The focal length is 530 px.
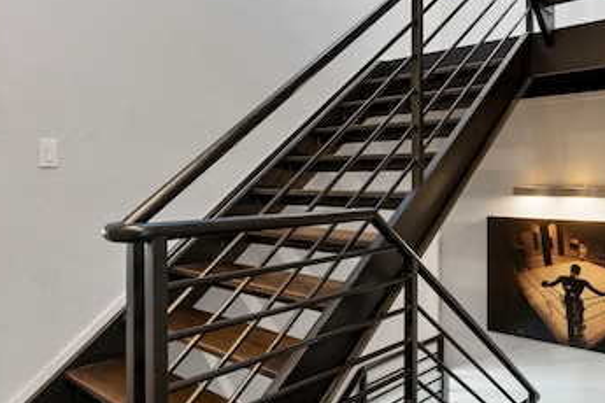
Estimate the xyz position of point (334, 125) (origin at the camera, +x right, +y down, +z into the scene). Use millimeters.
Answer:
(180, -451, 3093)

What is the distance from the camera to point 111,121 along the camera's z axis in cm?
226

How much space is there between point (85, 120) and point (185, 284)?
4.30 feet

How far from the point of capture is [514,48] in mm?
2623

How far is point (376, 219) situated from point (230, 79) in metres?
1.45

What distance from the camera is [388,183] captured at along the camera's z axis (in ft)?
11.9

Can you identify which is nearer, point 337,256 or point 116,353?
point 337,256

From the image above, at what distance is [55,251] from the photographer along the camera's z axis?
210 cm

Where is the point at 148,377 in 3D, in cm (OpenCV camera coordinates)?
(-32, 36, 109)

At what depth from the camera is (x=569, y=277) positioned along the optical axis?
3.60 m

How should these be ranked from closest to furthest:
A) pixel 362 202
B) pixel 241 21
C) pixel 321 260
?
pixel 321 260
pixel 362 202
pixel 241 21

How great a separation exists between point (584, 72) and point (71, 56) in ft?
8.51

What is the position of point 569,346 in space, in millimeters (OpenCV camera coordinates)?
(1777, 959, 3643)

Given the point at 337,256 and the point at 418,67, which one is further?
the point at 418,67

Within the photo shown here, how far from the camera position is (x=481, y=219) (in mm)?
4050

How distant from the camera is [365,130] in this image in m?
2.88

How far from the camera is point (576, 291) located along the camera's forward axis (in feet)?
11.7

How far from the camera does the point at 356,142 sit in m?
3.00

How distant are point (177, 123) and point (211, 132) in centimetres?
20

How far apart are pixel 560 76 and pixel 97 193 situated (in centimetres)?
259

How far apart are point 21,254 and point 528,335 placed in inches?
129

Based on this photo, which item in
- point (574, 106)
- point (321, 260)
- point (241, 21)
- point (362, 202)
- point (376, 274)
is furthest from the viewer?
point (574, 106)

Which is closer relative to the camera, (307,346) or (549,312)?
(307,346)
